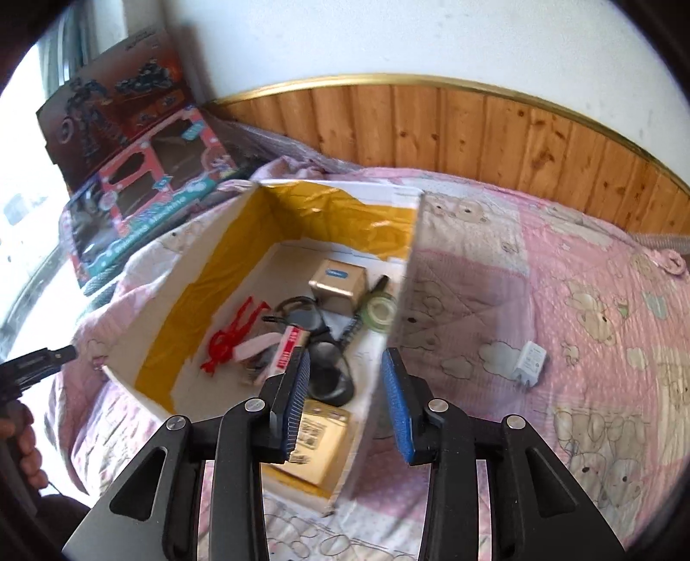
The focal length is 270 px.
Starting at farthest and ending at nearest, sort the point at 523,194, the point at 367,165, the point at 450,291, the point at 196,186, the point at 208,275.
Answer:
the point at 367,165 → the point at 196,186 → the point at 523,194 → the point at 450,291 → the point at 208,275

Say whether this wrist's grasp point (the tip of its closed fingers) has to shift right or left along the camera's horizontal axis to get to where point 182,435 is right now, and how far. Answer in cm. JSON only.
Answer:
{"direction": "left", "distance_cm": 4.9}

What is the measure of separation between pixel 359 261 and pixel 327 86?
40.4 cm

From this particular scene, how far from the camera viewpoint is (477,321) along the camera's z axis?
29.0cm

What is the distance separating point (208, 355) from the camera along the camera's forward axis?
289 mm

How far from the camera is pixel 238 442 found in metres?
0.061

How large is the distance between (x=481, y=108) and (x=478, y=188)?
17.1 centimetres

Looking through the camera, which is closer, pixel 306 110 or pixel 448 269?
pixel 448 269

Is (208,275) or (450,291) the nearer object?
(208,275)

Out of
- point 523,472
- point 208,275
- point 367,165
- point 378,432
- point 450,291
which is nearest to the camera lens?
point 523,472

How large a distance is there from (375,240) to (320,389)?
8.05 inches

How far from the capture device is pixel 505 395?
22.4cm

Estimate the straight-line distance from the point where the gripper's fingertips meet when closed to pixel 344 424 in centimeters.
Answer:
11.9

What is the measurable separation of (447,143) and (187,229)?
0.548 metres

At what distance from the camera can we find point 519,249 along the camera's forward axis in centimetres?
36.1

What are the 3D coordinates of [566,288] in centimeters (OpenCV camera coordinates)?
(34.4, 0.4, 29.8)

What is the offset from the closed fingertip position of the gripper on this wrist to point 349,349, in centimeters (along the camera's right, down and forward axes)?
(0.7, 3.4, 15.9)

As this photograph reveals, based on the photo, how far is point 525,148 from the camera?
379 mm

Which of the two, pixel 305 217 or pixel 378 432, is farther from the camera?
pixel 305 217

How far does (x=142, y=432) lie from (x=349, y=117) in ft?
2.193

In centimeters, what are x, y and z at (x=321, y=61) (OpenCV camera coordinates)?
(-4.4, -47.6, 41.2)

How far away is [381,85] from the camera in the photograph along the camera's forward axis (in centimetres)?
41.3

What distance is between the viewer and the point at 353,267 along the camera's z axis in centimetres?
30.7

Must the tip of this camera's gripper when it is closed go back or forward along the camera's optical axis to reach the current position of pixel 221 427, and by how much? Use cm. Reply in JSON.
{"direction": "back", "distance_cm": 6.4}

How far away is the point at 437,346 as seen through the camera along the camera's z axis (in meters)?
0.277

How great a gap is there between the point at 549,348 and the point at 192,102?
0.917 metres

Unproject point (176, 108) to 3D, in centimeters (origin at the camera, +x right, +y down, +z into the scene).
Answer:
(-44.9, -48.0, 49.1)
